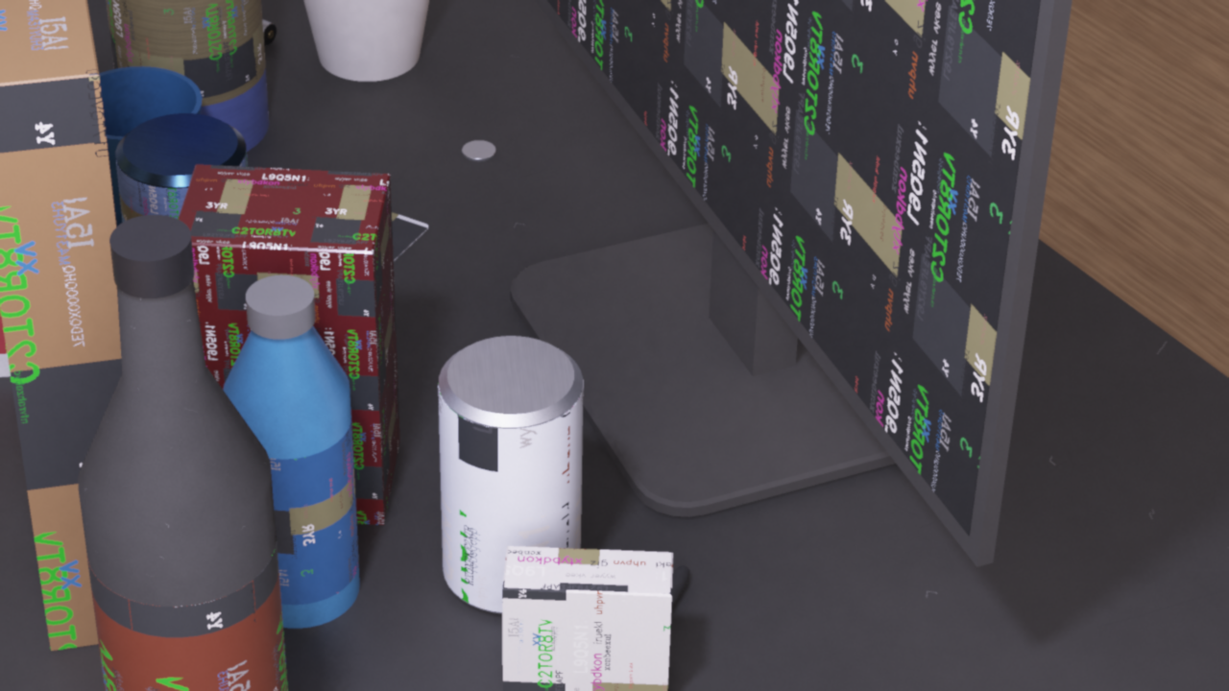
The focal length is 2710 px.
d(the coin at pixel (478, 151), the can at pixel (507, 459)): 0.41 m
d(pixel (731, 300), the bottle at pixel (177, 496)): 0.45 m
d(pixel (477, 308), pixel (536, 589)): 0.31 m
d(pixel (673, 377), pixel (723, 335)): 0.04 m
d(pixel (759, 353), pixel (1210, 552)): 0.25 m
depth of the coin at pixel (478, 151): 1.60 m
